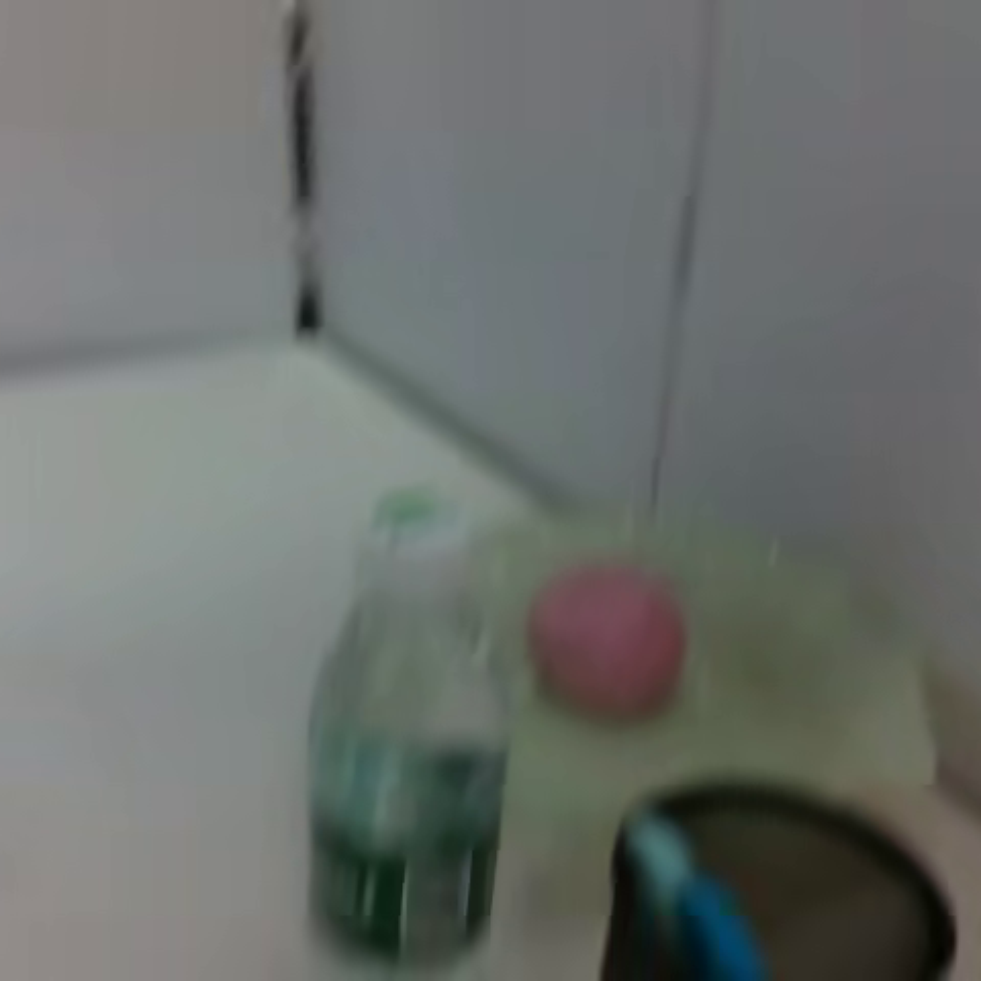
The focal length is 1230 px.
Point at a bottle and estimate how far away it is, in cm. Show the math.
Location: (411, 699)
Edges: (311, 727), (507, 727)
Span in the image = 507 - 311 = 196 px
True span ≈ 5.6 cm
Distance = focal length * true span / span in the image = 1230 * 5.6 / 196 = 35.1 cm
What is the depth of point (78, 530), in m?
0.676
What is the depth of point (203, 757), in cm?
50.9
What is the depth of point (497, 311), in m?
0.727
